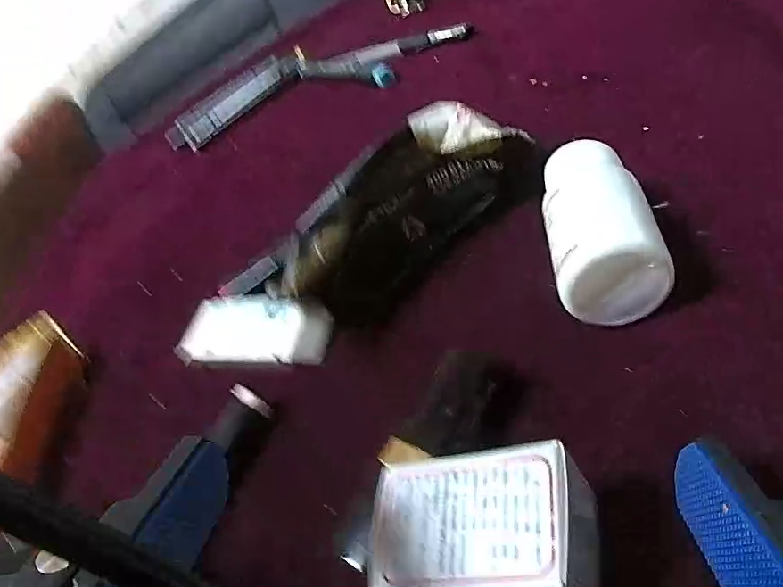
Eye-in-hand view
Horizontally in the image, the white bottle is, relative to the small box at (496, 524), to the right.
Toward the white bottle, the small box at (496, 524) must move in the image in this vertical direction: up.
